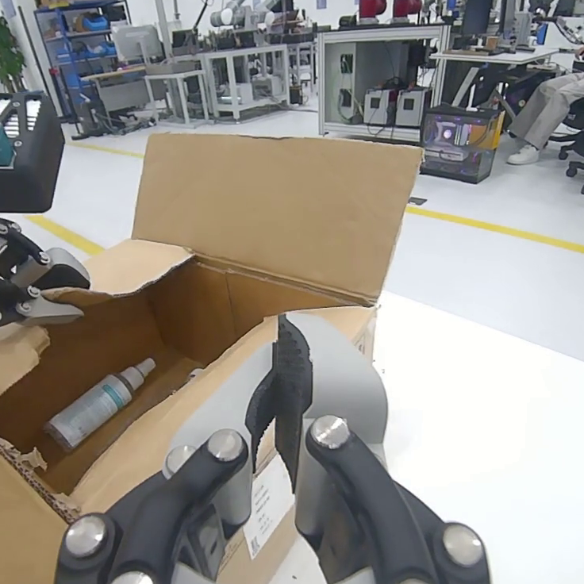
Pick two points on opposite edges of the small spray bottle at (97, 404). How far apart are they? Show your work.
Physical size ≈ 12.7 cm
Edge pixels: (56, 439), (152, 359)
Size in pixels = sqrt((152 - 56)^2 + (439 - 359)^2) = 125 px
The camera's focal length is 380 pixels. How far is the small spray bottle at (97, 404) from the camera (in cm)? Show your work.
Depth = focal length * physical size / size in pixels = 380 * 12.7 / 125 = 38.6 cm
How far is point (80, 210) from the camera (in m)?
2.73
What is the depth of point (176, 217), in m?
0.40
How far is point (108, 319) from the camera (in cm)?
39.8
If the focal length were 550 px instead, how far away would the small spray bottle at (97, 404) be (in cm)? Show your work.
Depth = focal length * physical size / size in pixels = 550 * 12.7 / 125 = 55.9 cm
